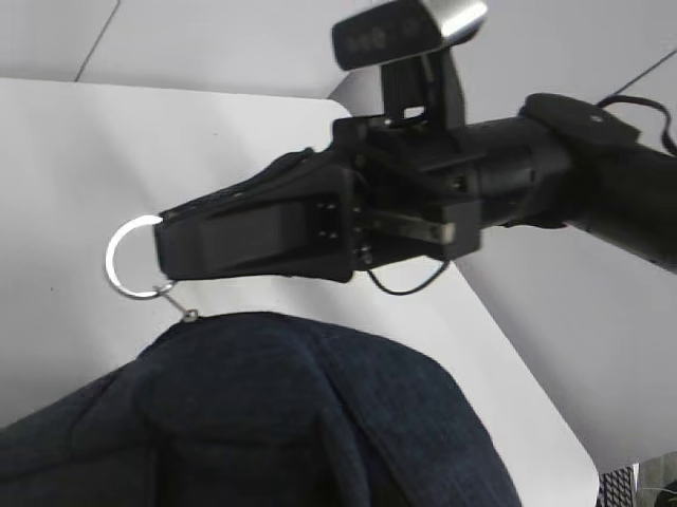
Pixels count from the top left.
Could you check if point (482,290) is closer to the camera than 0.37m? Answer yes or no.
No
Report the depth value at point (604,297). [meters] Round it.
0.57m.
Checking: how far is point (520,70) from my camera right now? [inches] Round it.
It's roughly 24in from the lens.
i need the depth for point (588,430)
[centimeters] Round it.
61cm, roughly.
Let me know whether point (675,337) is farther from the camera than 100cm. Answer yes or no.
No
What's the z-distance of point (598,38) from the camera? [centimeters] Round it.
Close to 55cm.
